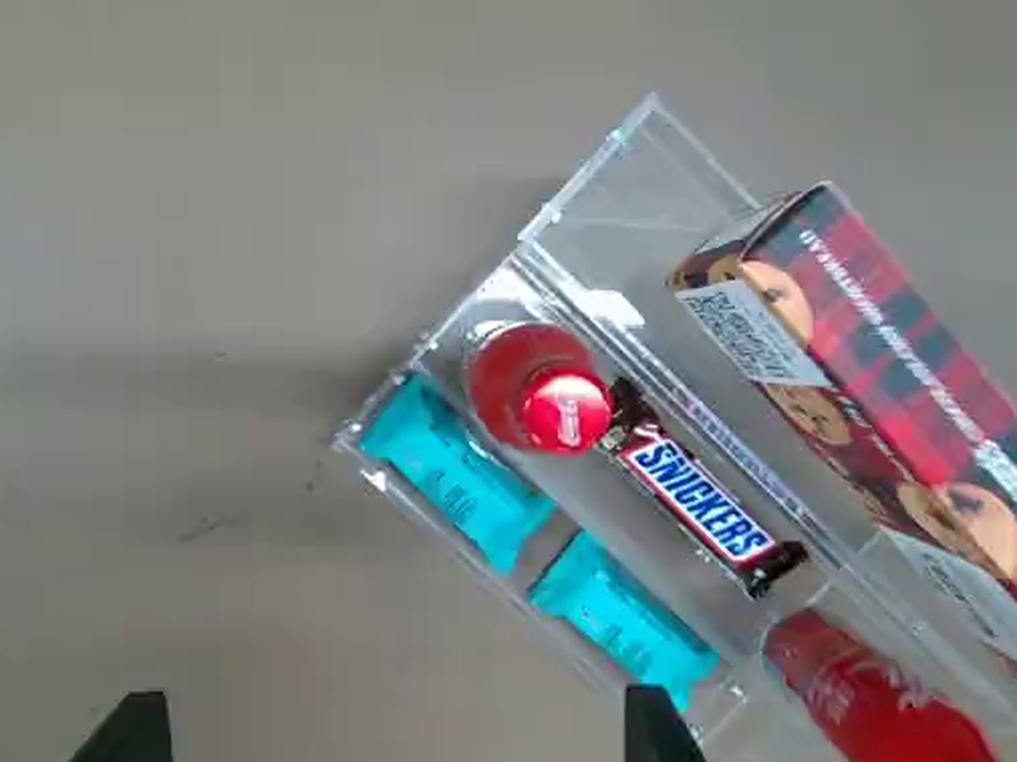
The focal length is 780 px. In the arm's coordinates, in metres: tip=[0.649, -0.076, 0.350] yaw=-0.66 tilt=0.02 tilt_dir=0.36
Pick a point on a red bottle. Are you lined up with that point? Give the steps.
Red bottle: pixel (903, 738)
Going straight down, the gripper lands at: (430, 461)
Gap right in the picture ≈ 0.199 m
Gap up in the picture ≈ -0.095 m
Picture right, in the arm's axes = (cos(yaw), sin(yaw)) = (cos(-0.66), sin(-0.66)) = (0.790, -0.613)
Picture up, in the arm's axes = (-sin(yaw), cos(yaw)) = (0.613, 0.790)
Move = gap right * picture right + gap up * picture up = 0.199 * (0.790, -0.613) + (-0.095) * (0.613, 0.790) = (0.099, -0.197) m
Target = tip + move = (0.649, -0.076) + (0.099, -0.197) = (0.748, -0.273) m
Length of the move = sqrt(0.099^2 + (-0.197)^2) = 0.220 m
Lined up (within 0.02 m)? 0.220 >= 0.02, so no
